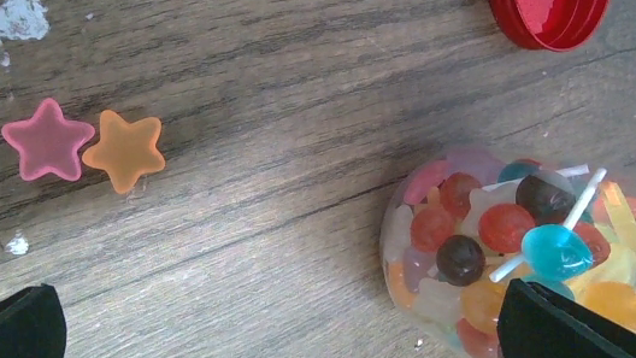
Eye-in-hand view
Question: In a vertically flipped version of this photo, is the jar @ <498, 251> on the left or right?
Answer: Right.

Question: Which direction in the picture, right or left, would the jar @ <498, 251> travel if it were pushed directly toward the gripper?
Answer: Left.

